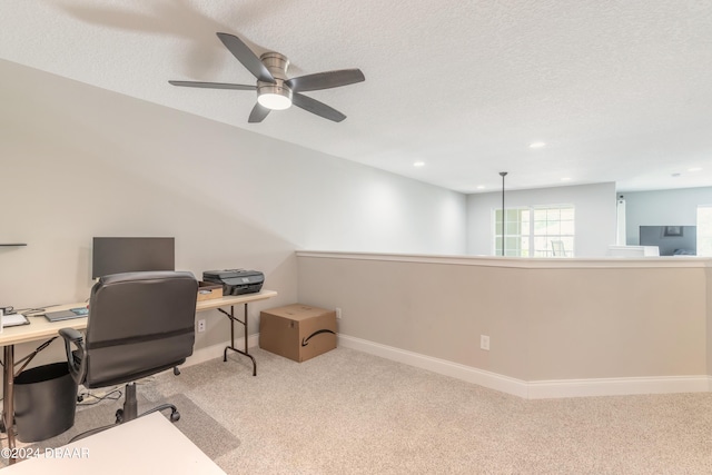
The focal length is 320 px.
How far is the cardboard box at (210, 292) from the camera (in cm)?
266.0
